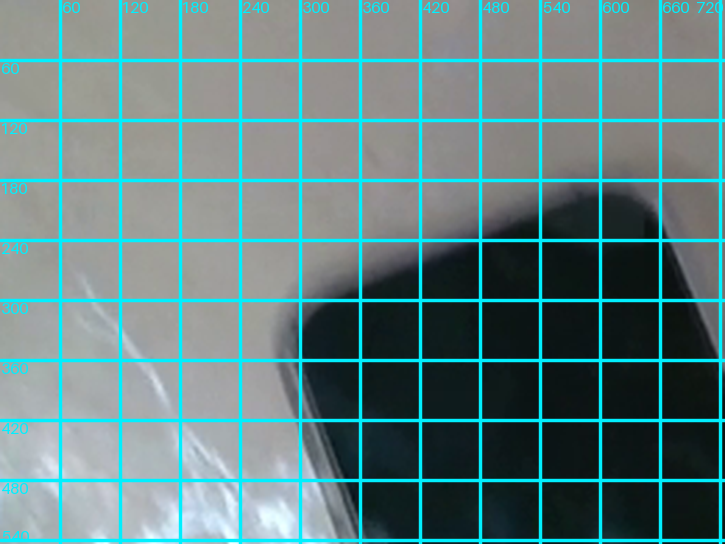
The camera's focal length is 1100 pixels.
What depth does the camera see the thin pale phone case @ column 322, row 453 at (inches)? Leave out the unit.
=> 8.1
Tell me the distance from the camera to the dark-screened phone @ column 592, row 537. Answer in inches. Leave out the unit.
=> 7.5
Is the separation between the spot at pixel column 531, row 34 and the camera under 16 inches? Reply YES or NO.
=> YES
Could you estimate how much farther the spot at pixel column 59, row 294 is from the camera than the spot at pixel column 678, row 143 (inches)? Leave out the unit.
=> 1.3
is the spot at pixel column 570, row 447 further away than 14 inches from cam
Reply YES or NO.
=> NO
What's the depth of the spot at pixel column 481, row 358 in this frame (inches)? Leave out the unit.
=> 7.7
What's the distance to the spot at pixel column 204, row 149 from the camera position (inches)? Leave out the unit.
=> 8.5
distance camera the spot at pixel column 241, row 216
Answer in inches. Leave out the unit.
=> 8.4
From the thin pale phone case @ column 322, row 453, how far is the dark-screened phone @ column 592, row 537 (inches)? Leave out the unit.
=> 2.0
